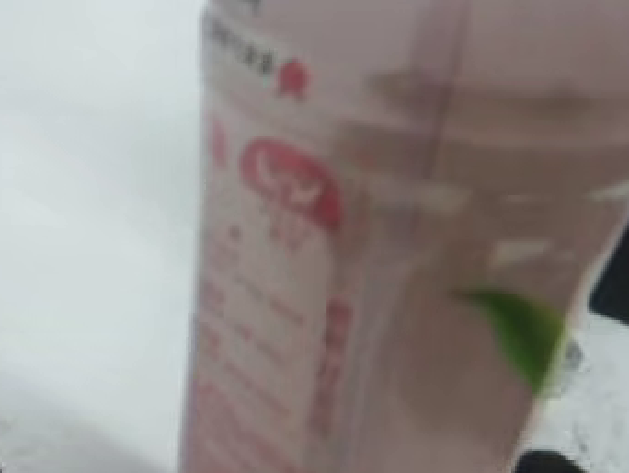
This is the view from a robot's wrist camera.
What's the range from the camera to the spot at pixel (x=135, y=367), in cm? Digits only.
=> 27.8
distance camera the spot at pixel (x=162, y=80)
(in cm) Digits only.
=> 47.7
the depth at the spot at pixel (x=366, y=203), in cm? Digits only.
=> 10.4
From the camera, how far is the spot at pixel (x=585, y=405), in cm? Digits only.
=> 29.4
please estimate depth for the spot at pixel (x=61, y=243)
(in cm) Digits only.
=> 33.0
